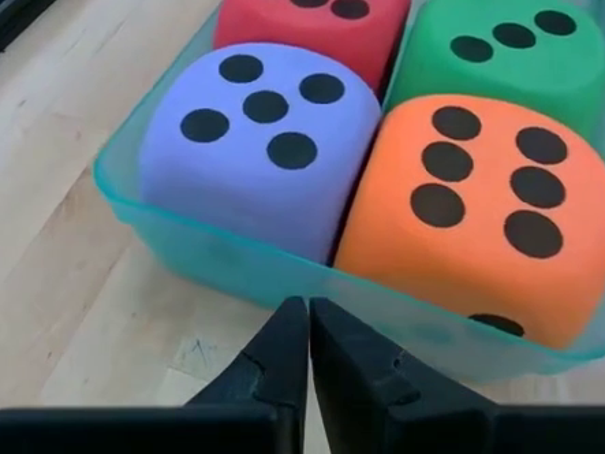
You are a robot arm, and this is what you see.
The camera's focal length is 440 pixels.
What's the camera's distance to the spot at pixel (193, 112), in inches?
About 6.3 in.
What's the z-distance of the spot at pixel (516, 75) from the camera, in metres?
About 0.179 m.
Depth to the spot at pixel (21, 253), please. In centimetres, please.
About 21.3 cm.
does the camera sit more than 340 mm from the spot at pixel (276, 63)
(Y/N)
N.
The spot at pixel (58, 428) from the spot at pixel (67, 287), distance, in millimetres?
About 198 mm.
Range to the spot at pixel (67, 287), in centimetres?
About 20.6 cm.
